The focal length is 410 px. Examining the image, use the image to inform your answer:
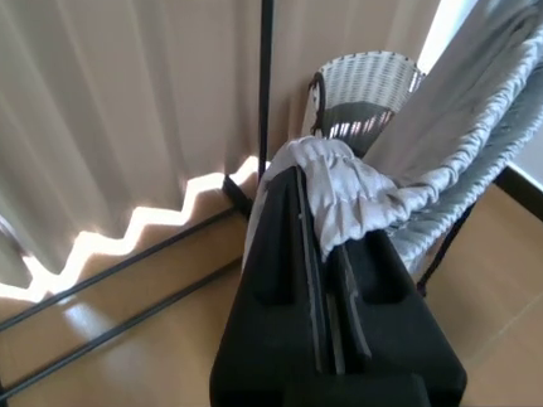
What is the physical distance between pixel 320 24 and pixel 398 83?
10.15 inches

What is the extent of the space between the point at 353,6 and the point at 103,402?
1.142 m

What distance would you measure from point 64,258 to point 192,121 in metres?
0.494

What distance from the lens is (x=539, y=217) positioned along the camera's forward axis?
1289 millimetres

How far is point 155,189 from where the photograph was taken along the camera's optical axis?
44.10 inches

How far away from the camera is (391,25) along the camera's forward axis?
124.1cm

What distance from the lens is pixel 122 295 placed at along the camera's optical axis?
107.6 cm

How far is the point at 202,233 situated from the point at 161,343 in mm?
324

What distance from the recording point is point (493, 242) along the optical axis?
3.979 feet

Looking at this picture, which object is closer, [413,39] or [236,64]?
[236,64]

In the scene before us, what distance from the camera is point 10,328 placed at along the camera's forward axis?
1.014 m

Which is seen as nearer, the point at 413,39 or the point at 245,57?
the point at 245,57

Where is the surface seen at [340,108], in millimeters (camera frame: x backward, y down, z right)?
(-1097, -256, 185)

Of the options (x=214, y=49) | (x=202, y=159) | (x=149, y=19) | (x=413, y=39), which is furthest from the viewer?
(x=413, y=39)

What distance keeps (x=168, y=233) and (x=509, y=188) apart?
43.76 inches

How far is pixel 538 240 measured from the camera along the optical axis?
1224 millimetres

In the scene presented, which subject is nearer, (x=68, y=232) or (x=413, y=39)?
(x=68, y=232)

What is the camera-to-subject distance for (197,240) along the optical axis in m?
1.185

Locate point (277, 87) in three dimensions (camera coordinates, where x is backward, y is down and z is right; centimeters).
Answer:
(-112.1, -31.9, 1.6)

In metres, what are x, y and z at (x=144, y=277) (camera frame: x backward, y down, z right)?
(-1.108, 0.196, -0.339)

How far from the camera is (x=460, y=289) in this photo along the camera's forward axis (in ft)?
3.654

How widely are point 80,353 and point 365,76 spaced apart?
97.8cm

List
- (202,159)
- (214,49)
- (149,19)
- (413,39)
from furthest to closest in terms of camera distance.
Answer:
(413,39)
(202,159)
(214,49)
(149,19)
